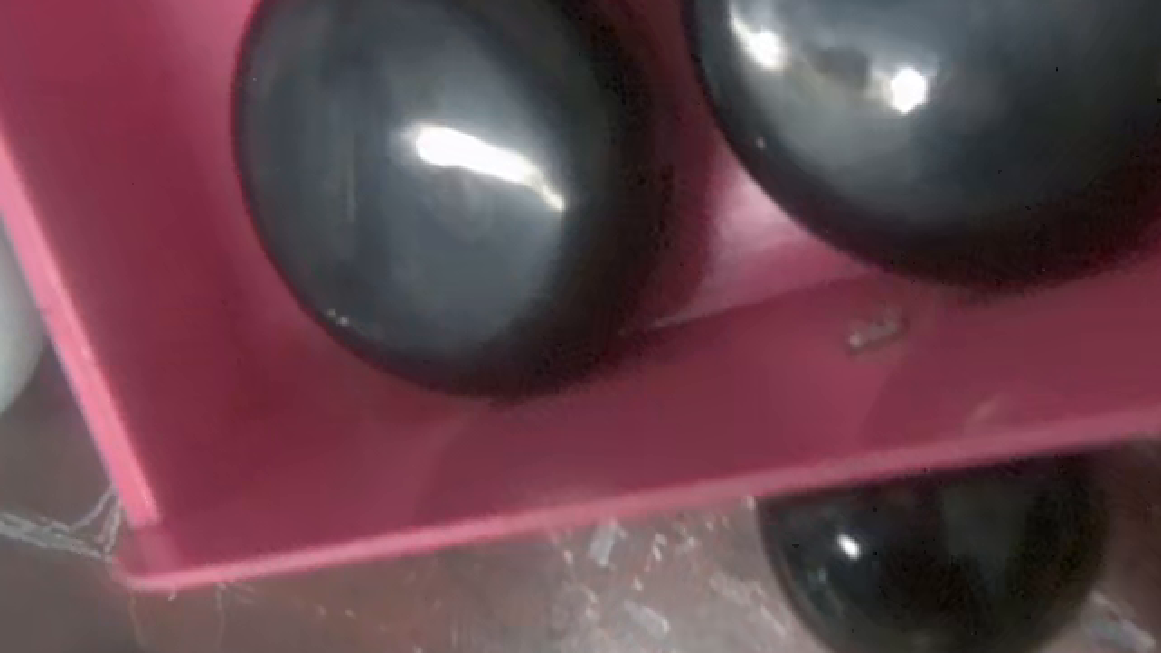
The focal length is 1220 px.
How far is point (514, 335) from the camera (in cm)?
12.2
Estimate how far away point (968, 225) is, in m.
0.10
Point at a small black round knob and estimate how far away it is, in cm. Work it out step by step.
Position in the image: (934, 570)
Opposite edges: (791, 603), (1101, 558)
Size in pixels = sqrt((1101 - 791)^2 + (603 - 558)^2) = 313 px
Physical size ≈ 2.6 cm
Depth = focal length * physical size / size in pixels = 1220 * 2.6 / 313 = 10.1 cm
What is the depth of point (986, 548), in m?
0.10
